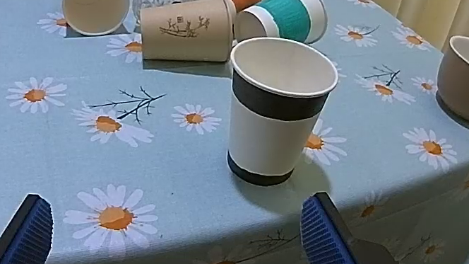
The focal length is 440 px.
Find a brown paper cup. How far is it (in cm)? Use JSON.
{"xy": [195, 30], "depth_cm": 42.1}
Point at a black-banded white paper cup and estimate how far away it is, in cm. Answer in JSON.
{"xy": [261, 103], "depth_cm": 27.4}
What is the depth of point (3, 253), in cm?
8.6
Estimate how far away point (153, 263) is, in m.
0.270
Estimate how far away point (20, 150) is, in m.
0.322
